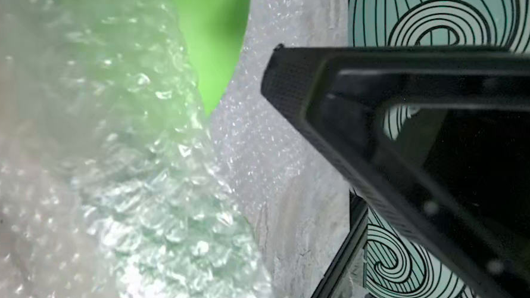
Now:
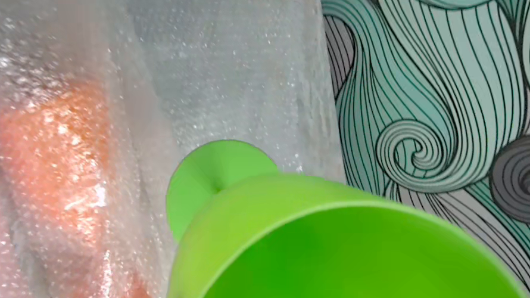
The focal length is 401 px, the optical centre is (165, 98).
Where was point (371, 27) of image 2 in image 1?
out of view
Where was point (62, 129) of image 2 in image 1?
out of view
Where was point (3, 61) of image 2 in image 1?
out of view
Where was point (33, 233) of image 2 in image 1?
out of view
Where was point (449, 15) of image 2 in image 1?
out of view
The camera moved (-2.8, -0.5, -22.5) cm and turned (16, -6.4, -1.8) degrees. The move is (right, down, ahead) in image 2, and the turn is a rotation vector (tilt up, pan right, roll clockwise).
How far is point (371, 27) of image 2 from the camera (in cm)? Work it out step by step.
Same point in image 1: out of view, so can't triangulate
Estimated depth ≈ 64.4 cm
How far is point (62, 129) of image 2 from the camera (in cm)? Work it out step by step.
Same point in image 1: out of view, so can't triangulate
Estimated depth ≈ 26.4 cm
